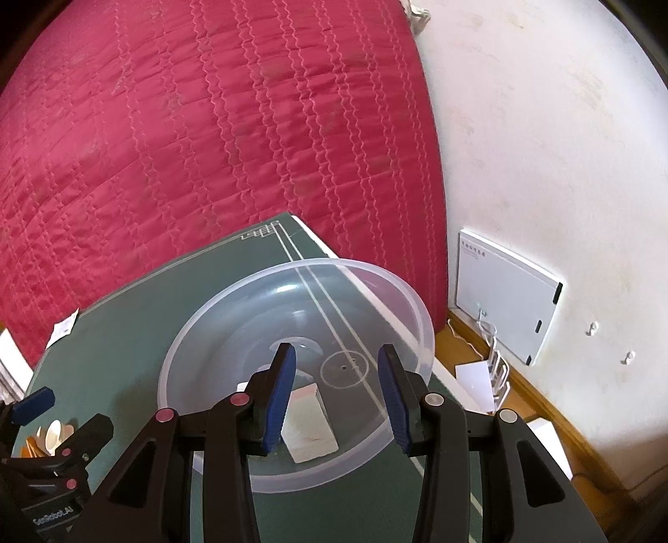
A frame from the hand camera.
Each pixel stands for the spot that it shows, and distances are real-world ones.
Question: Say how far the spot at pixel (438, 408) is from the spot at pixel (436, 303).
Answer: 95.5cm.

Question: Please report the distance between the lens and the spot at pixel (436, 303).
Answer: 95.1cm.

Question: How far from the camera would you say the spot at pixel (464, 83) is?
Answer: 46.3cm.

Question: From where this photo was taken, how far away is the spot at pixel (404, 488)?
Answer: 10.9cm.

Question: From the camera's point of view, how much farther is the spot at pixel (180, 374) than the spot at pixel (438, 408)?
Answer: 11.6cm.

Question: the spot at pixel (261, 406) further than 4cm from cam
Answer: Yes.

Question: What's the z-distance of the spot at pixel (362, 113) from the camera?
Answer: 54.7cm.

